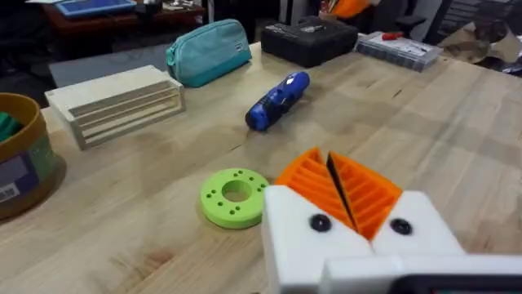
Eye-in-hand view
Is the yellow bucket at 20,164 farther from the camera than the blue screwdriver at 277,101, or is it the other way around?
The blue screwdriver.
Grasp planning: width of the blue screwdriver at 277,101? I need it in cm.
5.0 centimetres.
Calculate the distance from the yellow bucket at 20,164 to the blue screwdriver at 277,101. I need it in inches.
14.3 inches.
